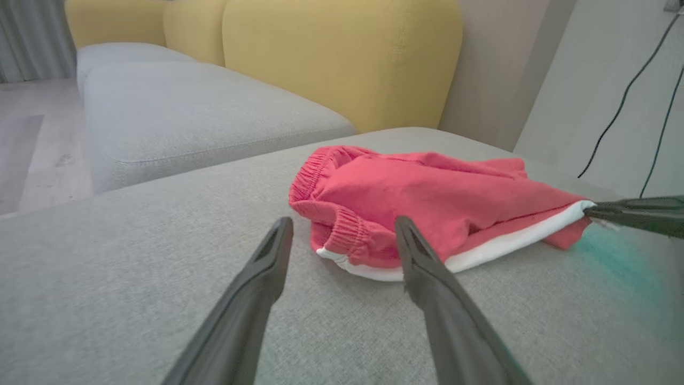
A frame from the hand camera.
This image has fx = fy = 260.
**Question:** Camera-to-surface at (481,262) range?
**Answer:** Maybe 214mm.

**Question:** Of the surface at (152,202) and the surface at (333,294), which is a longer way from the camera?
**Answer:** the surface at (152,202)

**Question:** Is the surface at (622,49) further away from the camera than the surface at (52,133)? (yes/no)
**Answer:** No

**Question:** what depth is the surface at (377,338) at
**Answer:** It's roughly 154mm from the lens.

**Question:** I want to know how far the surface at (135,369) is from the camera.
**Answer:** Approximately 122mm.

